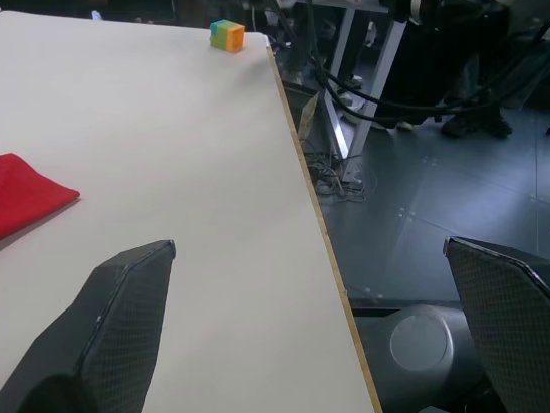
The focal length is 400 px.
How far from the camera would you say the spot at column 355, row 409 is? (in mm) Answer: Roughly 198 mm.
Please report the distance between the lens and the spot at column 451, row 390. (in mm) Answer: Roughly 360 mm.
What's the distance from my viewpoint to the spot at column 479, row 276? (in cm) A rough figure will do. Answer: Roughly 9 cm.
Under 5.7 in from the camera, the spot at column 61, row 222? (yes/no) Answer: No.
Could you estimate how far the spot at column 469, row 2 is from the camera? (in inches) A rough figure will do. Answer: Roughly 13 in.
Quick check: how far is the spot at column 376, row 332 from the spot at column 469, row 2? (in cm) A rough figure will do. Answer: Roughly 31 cm.
